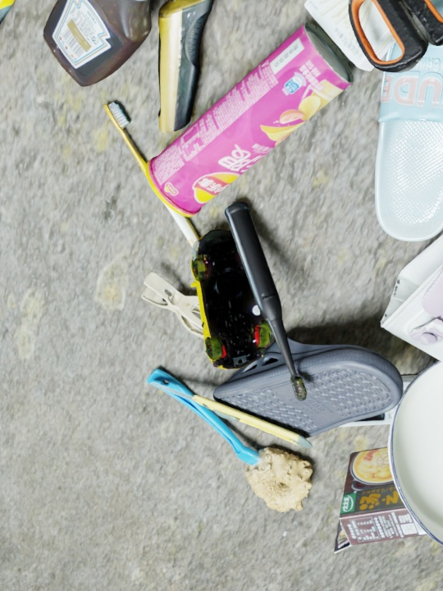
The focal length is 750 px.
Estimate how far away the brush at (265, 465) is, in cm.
92.7
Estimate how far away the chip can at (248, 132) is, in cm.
71.5
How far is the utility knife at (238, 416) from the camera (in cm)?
86.8
